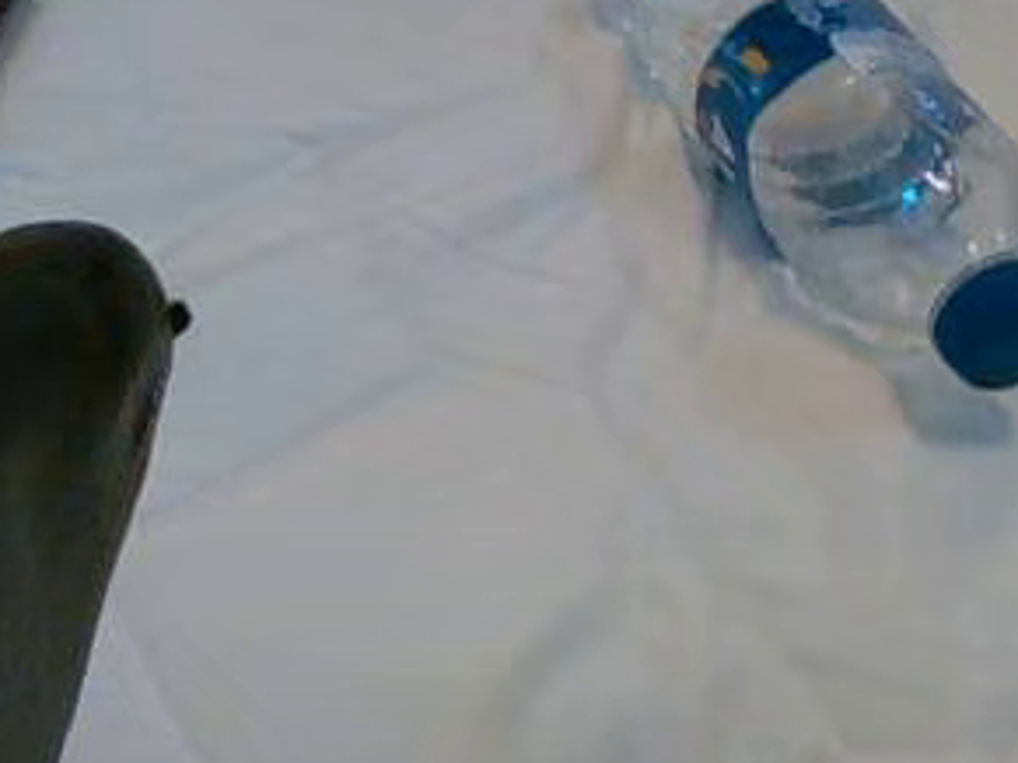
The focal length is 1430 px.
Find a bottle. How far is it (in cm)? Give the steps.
Position in the image: (827, 120)
Endpoints: (749, 208), (928, 51)
Apparent span = √((928 − 749)² + (208 − 51)²) = 238 px
Real span ≈ 5.9 cm
Distance from the camera = focal length × real span ÷ apparent span = 1430 × 5.9 ÷ 238 = 35.4 cm
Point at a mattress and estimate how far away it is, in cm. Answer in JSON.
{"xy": [599, 680], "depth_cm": 28.4}
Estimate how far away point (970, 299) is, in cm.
30.7
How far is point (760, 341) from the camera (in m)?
0.34
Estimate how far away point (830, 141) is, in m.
0.35
